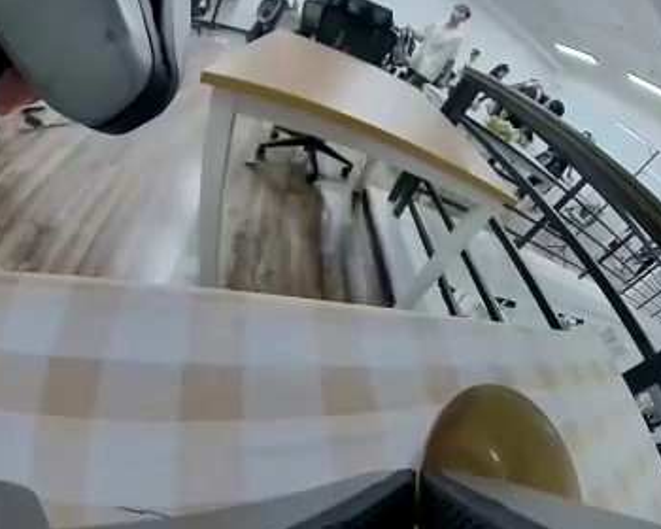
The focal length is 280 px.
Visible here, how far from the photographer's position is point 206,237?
80.7 cm

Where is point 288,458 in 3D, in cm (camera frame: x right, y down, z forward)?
(-2.6, 9.2, 12.3)

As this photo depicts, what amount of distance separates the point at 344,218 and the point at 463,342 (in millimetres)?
1612

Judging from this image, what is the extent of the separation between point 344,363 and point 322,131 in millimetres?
563

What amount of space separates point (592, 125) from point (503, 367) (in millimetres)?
5764

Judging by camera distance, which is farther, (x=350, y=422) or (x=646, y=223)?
(x=646, y=223)

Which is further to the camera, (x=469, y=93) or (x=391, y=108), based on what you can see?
(x=469, y=93)

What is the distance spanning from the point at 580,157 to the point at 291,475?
96.8 cm

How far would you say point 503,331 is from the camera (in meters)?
0.24

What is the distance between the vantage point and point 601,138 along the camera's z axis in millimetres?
3297

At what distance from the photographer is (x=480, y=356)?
0.21m

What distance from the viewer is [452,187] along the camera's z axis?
70.9 cm

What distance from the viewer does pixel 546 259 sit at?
240.5 centimetres

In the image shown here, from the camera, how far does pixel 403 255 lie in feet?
5.17

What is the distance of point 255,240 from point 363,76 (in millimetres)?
840

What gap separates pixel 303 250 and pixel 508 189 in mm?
995

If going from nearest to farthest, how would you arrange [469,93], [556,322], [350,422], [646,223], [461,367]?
[350,422]
[461,367]
[646,223]
[556,322]
[469,93]

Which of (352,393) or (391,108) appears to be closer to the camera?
(352,393)

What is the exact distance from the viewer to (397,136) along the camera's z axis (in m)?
0.62

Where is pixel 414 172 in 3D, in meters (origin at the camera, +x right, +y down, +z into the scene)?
(0.195, -0.232, 0.689)

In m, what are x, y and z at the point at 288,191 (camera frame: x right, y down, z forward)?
(-0.259, -0.434, 1.795)

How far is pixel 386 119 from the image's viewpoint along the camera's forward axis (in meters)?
0.69

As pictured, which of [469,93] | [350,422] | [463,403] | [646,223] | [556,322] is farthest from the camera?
[469,93]
